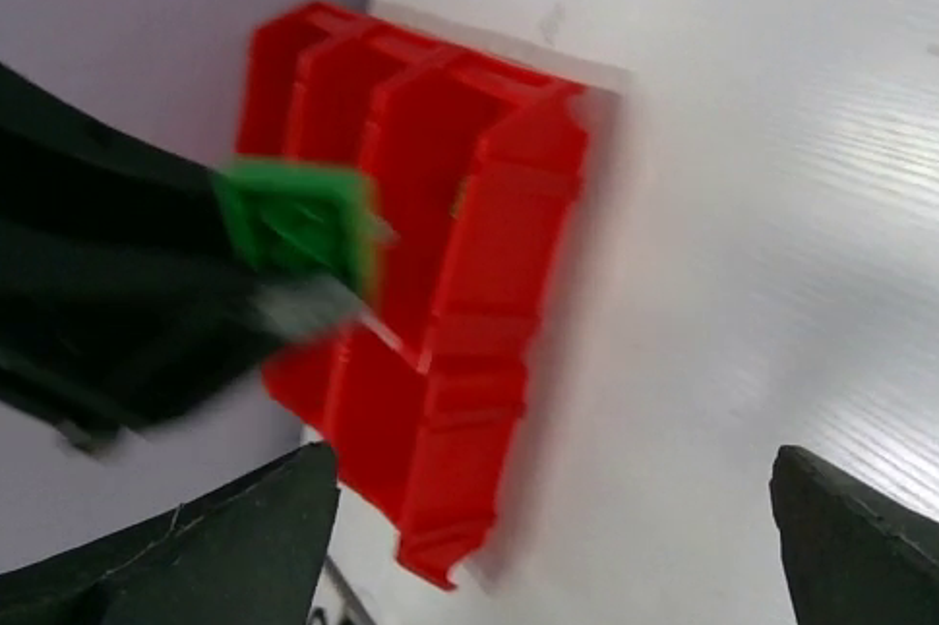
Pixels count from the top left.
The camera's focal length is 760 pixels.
What's the actual width across the small green studded plastic brick at (295, 215)?

Around 4.2 cm, I'd say.

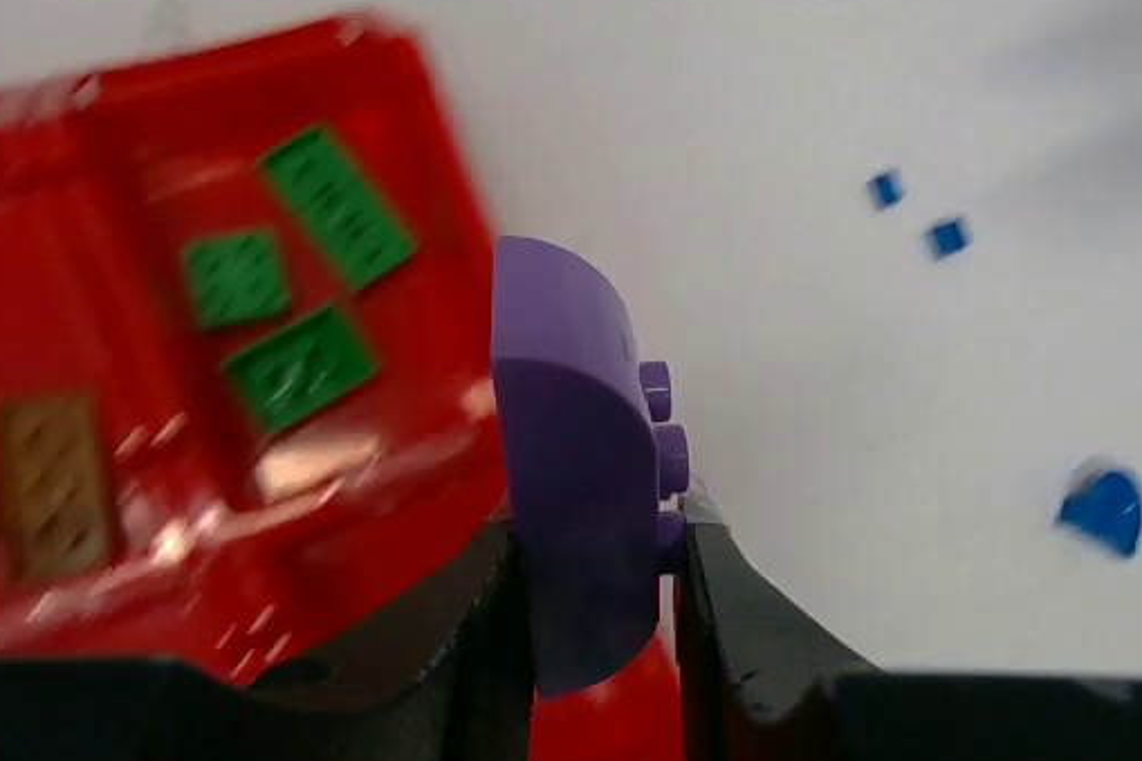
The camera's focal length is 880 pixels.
What's the actual width across the purple lego at (593, 465)?

Around 2.5 cm, I'd say.

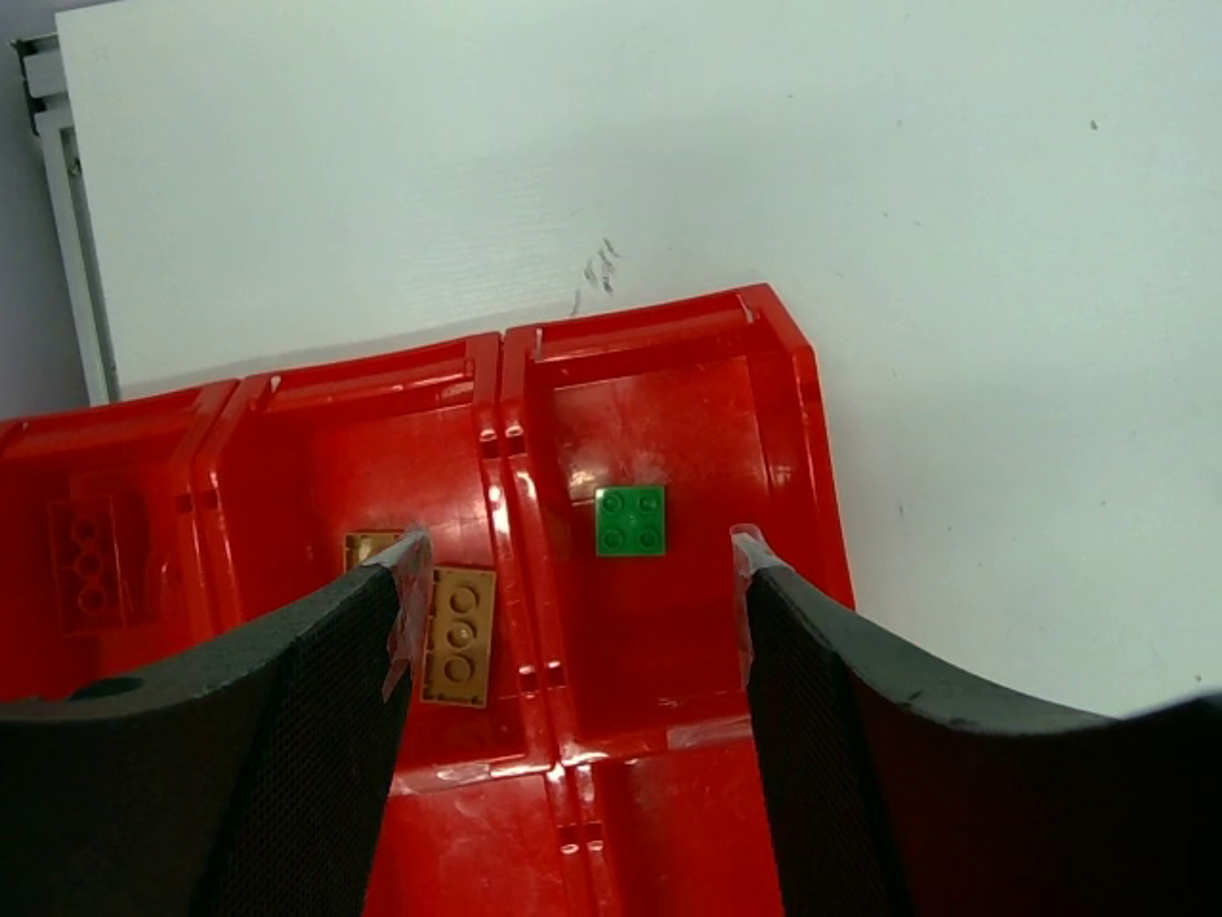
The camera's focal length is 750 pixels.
What's the actual width across the green square block at (631, 514)?

Around 3.1 cm, I'd say.

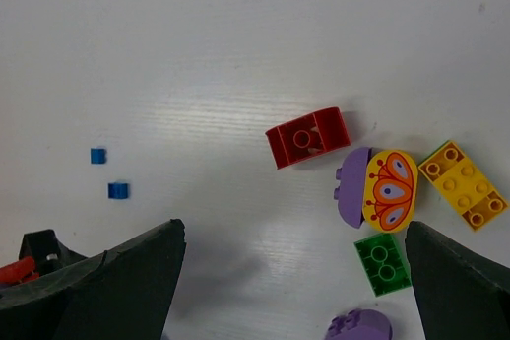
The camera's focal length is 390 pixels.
What's the actual width across the red block at (317, 133)?

Around 3.2 cm, I'd say.

